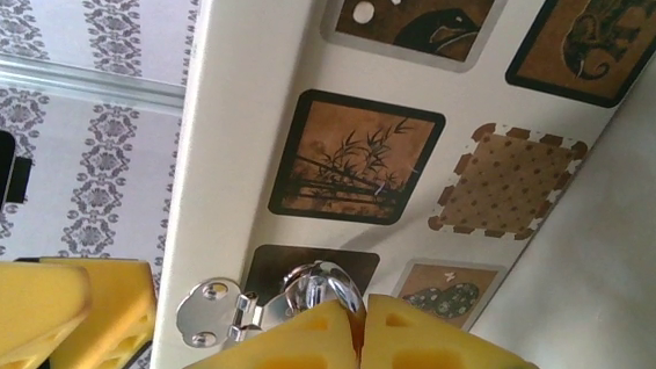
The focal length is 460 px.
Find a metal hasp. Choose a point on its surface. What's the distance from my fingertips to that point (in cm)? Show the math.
Where the fingertips would meet: pixel (353, 323), depth ≈ 9.3 cm
Metal hasp: pixel (217, 315), depth ≈ 9.6 cm
Ahead = object depth - fingertip depth = 9.6 - 9.3 = 0.3 cm
Right of the fingertips ≈ -2.9 cm
Down from the fingertips ≈ -0.1 cm
Straight-line distance = √(ahead² + right² + down²) = √(0.3² + (-2.9)² + (-0.1)²) = 2.9 cm
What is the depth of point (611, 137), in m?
0.095
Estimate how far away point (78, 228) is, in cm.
68.0
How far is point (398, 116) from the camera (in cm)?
8.3
